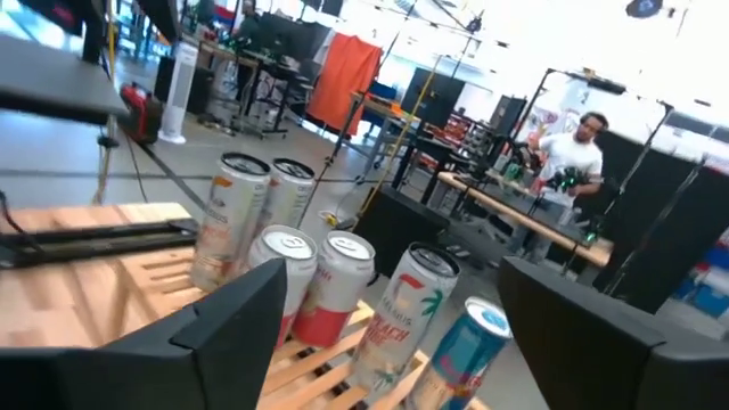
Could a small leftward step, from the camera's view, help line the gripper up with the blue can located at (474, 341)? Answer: No.
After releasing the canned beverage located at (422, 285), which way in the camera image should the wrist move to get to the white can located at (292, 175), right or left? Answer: Left.
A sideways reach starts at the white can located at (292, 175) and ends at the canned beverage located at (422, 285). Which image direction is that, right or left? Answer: Right.
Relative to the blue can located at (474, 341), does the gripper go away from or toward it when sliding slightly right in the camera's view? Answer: Toward.
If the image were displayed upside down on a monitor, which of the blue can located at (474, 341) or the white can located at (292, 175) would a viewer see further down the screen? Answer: The white can.
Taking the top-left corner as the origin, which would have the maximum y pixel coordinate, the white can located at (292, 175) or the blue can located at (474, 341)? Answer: The blue can.
